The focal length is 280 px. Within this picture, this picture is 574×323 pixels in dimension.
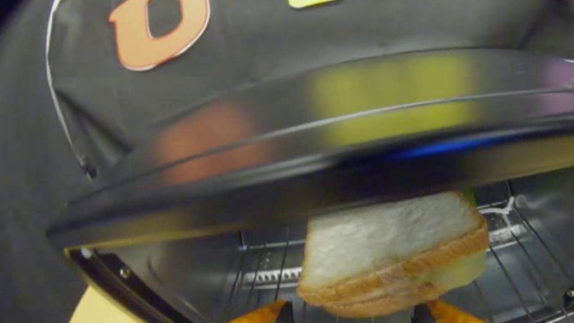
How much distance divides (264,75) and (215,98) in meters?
0.119

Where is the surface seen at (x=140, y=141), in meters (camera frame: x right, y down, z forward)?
(-0.384, -0.075, 0.650)

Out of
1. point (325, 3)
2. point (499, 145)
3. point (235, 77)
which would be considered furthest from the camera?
point (235, 77)

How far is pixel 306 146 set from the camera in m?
0.076

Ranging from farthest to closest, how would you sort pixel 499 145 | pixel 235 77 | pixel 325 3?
pixel 235 77, pixel 325 3, pixel 499 145

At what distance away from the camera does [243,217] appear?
7.8cm

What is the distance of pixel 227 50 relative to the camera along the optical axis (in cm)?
54.1

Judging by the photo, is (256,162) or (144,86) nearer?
(256,162)

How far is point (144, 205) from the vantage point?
86mm

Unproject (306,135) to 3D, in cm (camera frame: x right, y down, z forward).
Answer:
(0.5, -0.9, 8.3)

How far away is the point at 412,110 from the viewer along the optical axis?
0.257ft

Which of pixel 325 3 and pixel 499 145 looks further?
pixel 325 3

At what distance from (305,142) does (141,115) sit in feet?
2.214

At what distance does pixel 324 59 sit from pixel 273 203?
507mm

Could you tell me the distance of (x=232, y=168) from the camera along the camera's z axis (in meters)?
0.079

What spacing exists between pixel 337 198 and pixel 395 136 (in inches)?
0.93

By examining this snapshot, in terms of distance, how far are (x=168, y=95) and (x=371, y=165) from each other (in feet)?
2.096

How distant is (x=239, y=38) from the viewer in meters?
0.528

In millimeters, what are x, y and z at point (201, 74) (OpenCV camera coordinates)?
(-196, -220, 569)

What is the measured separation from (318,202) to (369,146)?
21 millimetres

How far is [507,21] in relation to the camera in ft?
1.227

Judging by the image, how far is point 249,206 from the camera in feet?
0.250

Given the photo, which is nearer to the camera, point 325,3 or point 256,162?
point 256,162
